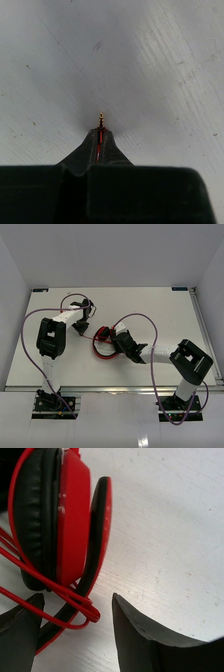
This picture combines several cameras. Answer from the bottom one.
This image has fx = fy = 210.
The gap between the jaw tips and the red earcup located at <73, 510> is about 2.7 in.
